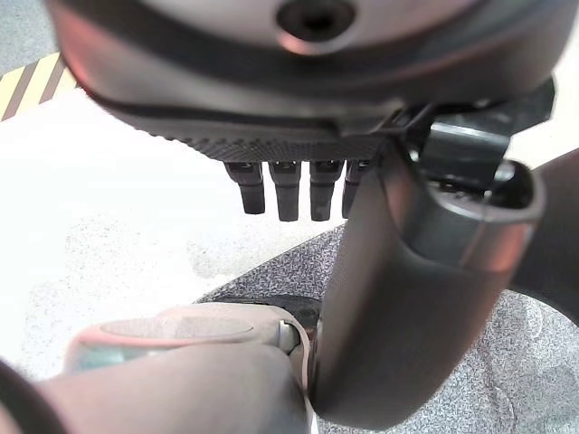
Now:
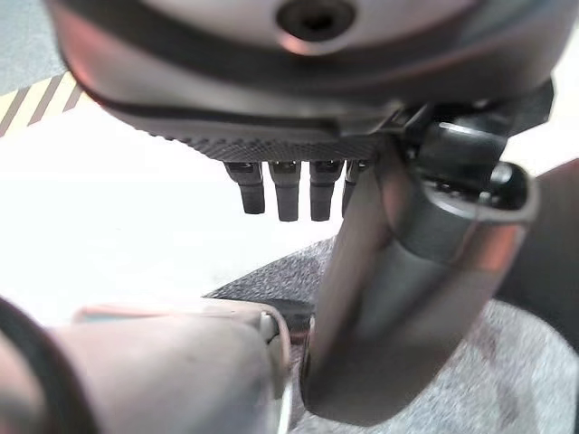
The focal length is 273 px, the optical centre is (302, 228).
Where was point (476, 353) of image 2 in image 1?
[482, 336]
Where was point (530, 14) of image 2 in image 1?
on the gripper
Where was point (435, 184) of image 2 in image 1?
on the gripper
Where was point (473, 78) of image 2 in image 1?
on the gripper
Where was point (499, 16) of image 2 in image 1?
on the gripper
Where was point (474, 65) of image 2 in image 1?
on the gripper
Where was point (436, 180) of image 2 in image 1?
on the gripper
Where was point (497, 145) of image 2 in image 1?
on the gripper
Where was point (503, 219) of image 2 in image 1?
on the gripper
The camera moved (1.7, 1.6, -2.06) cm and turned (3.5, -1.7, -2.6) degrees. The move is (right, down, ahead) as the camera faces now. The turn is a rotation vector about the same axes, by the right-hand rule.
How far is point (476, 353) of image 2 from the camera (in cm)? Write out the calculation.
Same point in image 1: (482, 336)
Lens distortion: small
Without the rotation = (482, 336) rotated by (-3.5, 1.7, 2.6) degrees = (493, 367)
Disparity in x = 493 − 476 = 17 px
Pixels from centre = 493 − 302 = 191 px
Depth = (focal length × move right − pixels from centre × move ahead) / disparity = (273 × 1.7 − 191 × (-2.06)) / 17 = (464.1 − (-393.46)) / 17 = 857.56 / 17 = 50.4 cm
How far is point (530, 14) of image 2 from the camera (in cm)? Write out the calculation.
Same point in image 1: it moves with the camera, so can't triangulate
Depth by eye ≈ 4.0 cm
